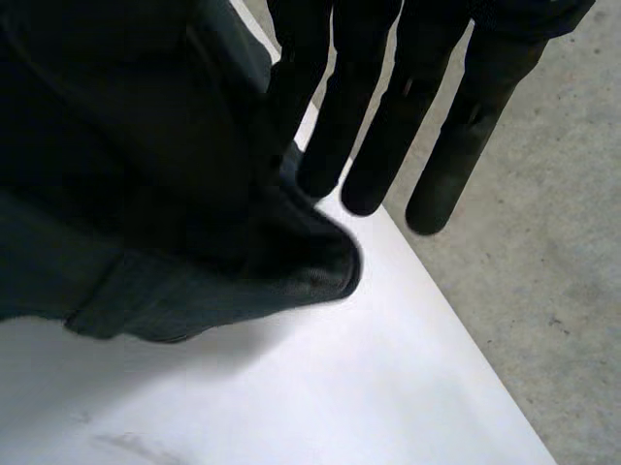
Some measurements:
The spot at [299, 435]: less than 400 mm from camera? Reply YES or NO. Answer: YES
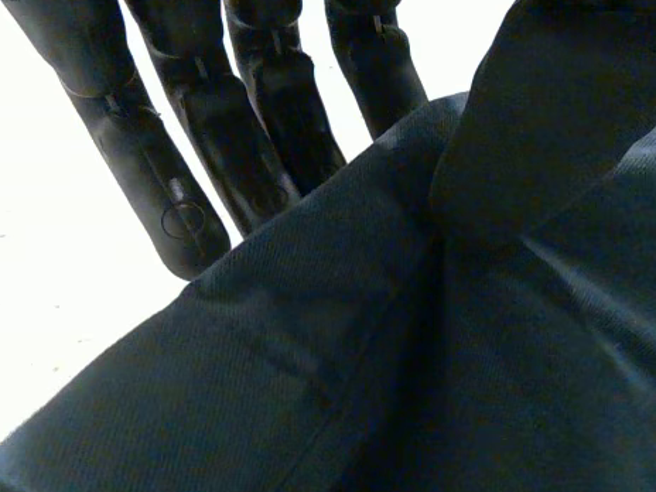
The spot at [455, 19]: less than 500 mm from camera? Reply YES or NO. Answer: NO
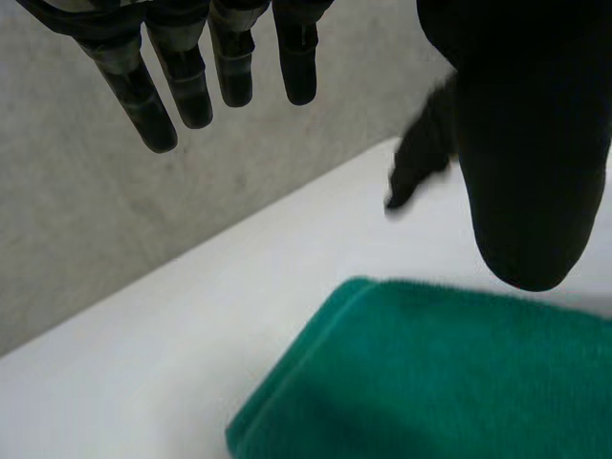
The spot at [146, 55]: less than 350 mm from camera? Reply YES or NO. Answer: NO
